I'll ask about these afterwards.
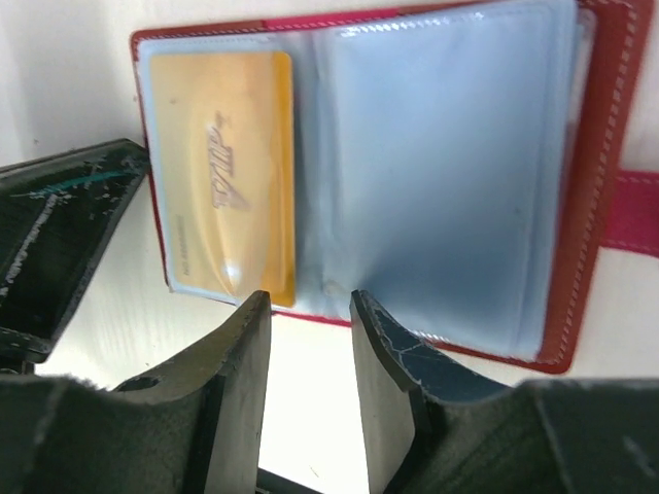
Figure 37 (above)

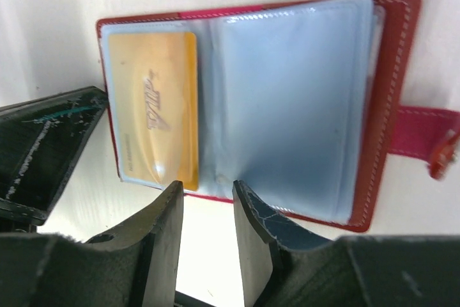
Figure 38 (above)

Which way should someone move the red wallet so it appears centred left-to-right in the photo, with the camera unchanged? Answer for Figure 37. Left.
